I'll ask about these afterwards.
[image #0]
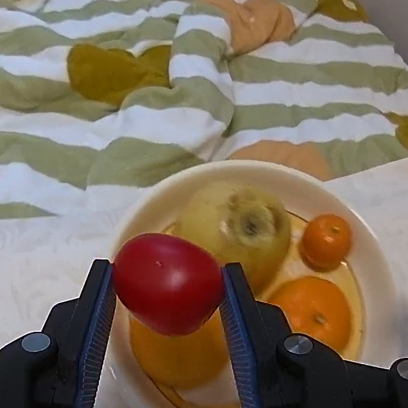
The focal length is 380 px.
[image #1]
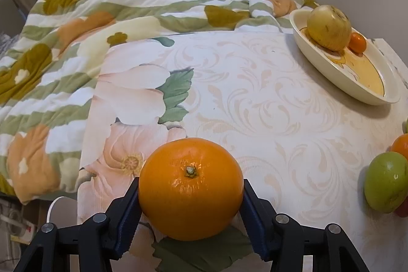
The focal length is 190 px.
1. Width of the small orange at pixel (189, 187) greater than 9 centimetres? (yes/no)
No.
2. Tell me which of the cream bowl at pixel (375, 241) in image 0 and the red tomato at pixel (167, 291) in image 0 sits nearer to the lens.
The red tomato.
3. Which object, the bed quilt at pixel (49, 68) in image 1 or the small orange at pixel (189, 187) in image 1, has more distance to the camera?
The bed quilt.
